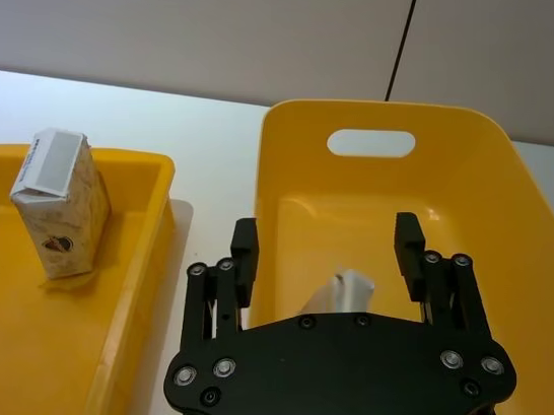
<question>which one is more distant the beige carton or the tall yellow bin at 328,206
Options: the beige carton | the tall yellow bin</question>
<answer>the tall yellow bin</answer>
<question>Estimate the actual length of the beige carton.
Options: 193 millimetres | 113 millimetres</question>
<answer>113 millimetres</answer>
